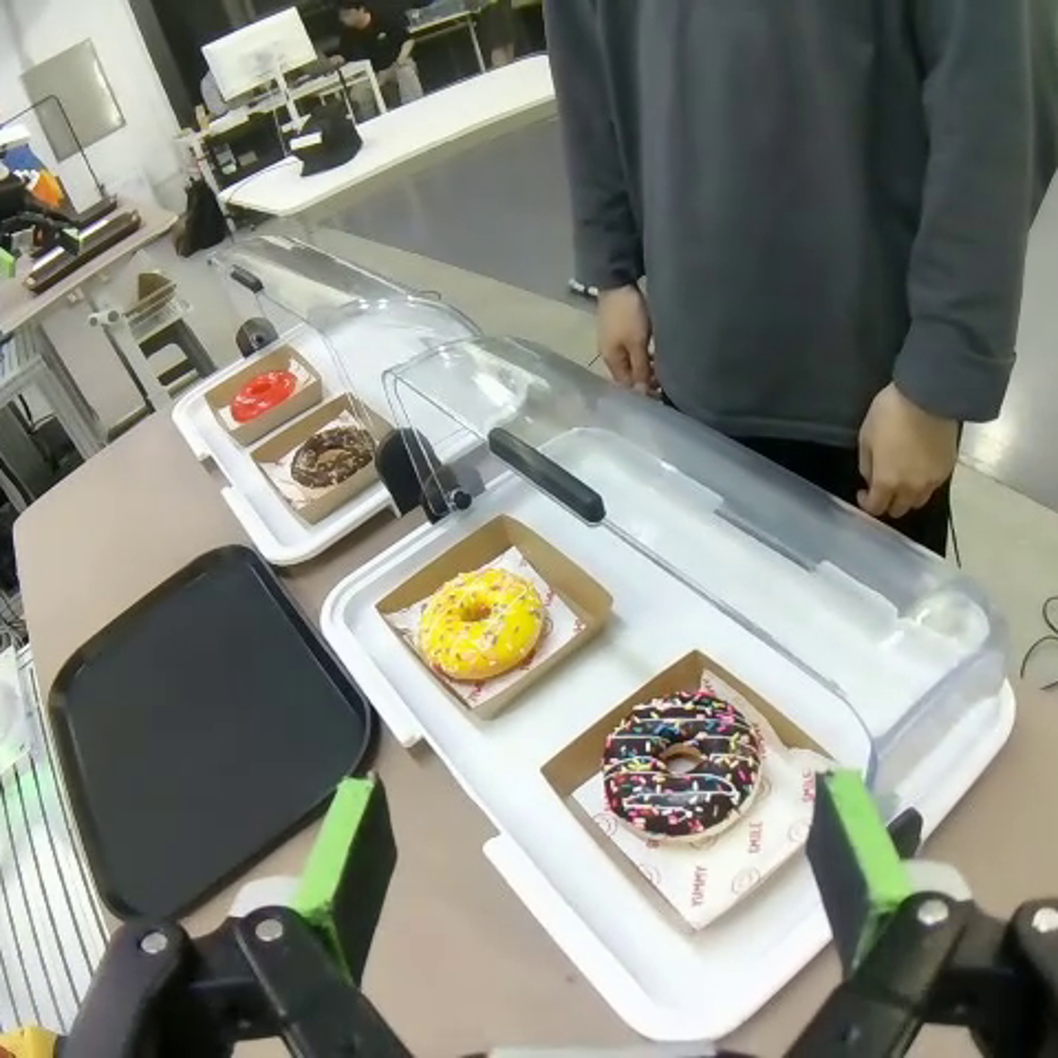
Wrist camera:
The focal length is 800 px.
Can the hand, opened 120 mm, get around the sprinkled chocolate donut at <688, 726>? Yes or no?
Answer: yes
the yellow donut at <483, 622> how wide
Use mm. Digits only.
Answer: 93
Can you tell me whether the yellow donut at <483, 622> or the sprinkled chocolate donut at <688, 726> is closer to the camera?
Answer: sprinkled chocolate donut
If you measured straight from the red donut at <272, 386> to the black tray at <208, 721> with a ruler, what would you get? Use mm. Digits only.
Answer: 448
